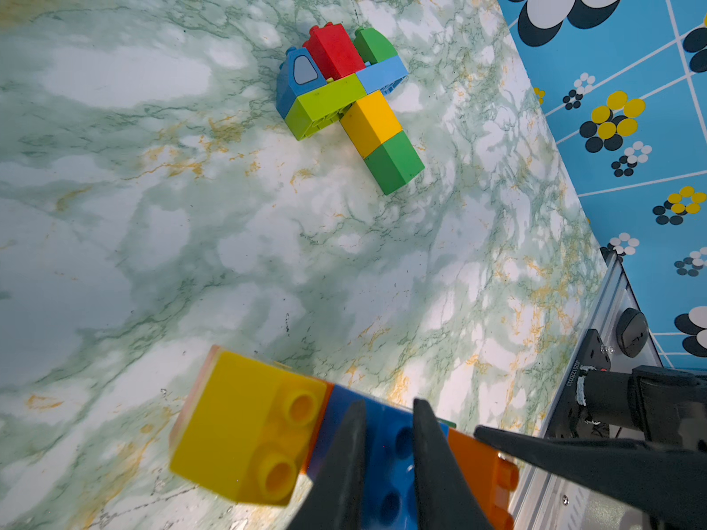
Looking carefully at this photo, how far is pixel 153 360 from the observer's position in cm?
18.3

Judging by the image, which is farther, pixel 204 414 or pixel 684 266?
pixel 684 266

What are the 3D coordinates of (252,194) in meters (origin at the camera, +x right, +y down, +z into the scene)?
(-0.071, -0.048, 0.221)

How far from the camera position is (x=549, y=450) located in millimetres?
111

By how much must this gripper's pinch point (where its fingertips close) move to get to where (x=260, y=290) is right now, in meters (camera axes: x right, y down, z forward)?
(-0.073, -0.030, 0.118)

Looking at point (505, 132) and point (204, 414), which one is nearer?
point (204, 414)

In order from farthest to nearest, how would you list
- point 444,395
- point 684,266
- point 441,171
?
point 684,266, point 441,171, point 444,395

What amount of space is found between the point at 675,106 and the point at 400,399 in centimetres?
58.4

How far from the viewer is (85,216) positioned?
17.7cm

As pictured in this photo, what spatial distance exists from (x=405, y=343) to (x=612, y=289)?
0.501 m

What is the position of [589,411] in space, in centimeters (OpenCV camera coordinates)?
(31.2, 18.2, 37.2)

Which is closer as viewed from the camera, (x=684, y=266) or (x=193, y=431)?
(x=193, y=431)

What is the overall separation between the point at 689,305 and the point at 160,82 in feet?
2.755

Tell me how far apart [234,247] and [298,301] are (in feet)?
0.189

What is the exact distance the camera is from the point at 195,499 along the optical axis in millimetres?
184

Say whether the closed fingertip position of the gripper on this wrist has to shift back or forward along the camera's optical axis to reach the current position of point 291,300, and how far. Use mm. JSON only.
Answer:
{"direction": "forward", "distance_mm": 127}

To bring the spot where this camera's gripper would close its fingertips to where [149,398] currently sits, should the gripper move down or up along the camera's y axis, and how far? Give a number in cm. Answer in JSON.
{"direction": "down", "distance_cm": 2.3}

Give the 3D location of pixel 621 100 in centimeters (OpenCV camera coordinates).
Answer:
(44.7, -25.6, 44.0)

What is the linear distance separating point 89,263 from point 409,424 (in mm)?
185

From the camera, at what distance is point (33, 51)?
0.574 ft

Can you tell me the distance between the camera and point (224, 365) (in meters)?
0.095

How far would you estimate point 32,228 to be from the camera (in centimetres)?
16.7

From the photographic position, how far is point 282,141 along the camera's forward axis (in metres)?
0.238

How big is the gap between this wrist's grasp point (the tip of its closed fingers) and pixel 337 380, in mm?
143

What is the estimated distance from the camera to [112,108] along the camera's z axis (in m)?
0.188

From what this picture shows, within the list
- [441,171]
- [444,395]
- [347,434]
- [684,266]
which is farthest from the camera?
[684,266]

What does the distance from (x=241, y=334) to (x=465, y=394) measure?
223mm
